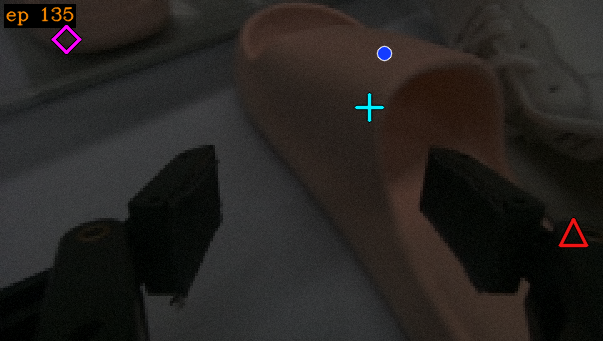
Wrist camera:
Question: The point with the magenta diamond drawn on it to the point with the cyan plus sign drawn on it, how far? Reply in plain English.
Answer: It comes to 7 in.

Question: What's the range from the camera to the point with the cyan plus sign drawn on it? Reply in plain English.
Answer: Close to 5 in.

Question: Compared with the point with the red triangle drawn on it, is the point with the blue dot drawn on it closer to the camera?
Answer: no

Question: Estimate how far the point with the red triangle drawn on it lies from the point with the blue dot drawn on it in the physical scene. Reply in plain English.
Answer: Just about 3 in.

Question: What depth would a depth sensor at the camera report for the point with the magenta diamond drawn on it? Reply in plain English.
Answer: Roughly 7 in from the viewpoint.

